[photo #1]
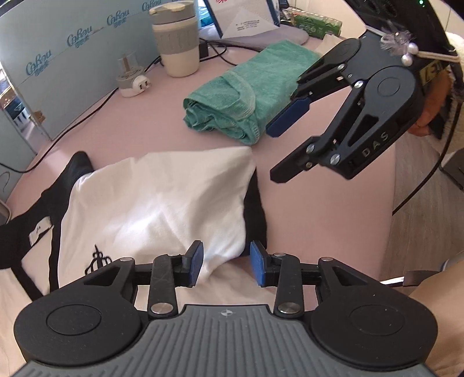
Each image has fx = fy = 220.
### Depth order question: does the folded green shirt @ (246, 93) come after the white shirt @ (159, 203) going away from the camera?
Yes

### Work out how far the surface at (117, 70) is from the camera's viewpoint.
355 mm

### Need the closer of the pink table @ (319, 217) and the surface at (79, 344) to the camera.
The surface at (79, 344)

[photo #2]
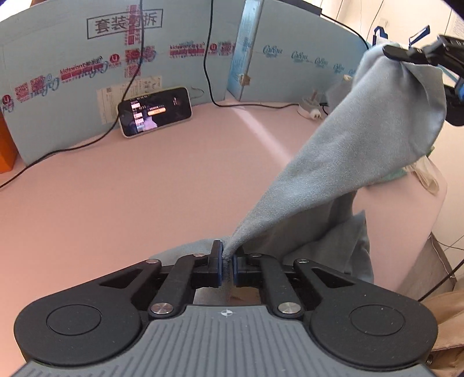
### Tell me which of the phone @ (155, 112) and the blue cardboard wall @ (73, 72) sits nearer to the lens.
The blue cardboard wall

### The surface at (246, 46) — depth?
409 mm

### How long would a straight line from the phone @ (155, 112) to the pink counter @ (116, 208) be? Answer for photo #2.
207 mm

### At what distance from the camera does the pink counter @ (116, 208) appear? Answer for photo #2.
276 mm

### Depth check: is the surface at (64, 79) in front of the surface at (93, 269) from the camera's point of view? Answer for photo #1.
No

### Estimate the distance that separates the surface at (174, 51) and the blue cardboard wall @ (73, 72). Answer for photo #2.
187 mm

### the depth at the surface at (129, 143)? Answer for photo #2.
359 mm

